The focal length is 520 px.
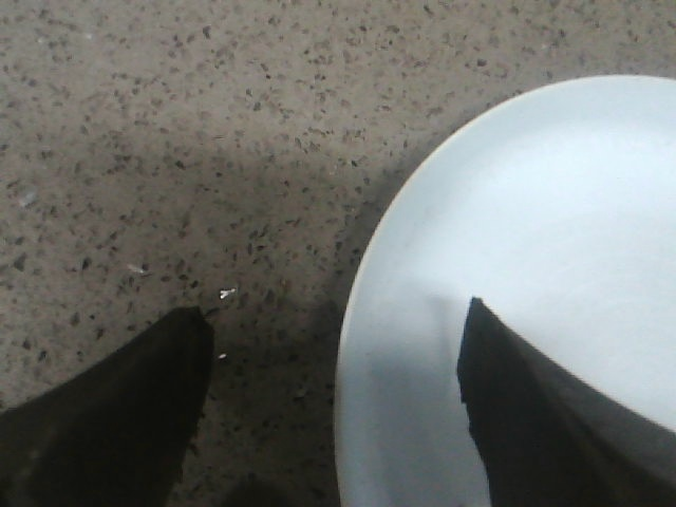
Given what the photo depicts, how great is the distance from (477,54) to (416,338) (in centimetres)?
10.1

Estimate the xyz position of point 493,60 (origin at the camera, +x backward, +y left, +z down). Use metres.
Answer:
(-0.179, -0.053, -0.058)

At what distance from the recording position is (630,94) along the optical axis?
161mm

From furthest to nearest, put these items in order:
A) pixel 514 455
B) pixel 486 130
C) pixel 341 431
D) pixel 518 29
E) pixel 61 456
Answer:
pixel 518 29 → pixel 486 130 → pixel 341 431 → pixel 514 455 → pixel 61 456

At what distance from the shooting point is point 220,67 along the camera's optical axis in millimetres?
163

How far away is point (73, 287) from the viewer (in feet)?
0.452

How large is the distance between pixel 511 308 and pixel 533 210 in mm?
31

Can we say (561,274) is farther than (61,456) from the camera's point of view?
Yes

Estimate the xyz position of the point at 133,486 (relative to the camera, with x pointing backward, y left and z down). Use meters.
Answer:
(-0.083, 0.033, 0.041)

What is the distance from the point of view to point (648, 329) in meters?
0.159

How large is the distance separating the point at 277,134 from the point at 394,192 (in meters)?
0.040

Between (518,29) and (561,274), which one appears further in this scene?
(518,29)

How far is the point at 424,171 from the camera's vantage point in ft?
0.471

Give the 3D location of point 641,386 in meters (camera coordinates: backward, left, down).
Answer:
(-0.153, -0.089, 0.046)

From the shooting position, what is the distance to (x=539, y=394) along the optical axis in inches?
3.26

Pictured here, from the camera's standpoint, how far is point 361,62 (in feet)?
0.562

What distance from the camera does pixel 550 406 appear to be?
0.258ft

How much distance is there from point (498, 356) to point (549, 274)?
69mm

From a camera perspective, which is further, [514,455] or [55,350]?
[55,350]

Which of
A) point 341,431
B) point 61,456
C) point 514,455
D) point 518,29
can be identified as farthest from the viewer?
point 518,29

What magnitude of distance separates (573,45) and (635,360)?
0.109 m

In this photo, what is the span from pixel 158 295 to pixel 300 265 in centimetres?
3.9

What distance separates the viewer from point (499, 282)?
0.154 metres
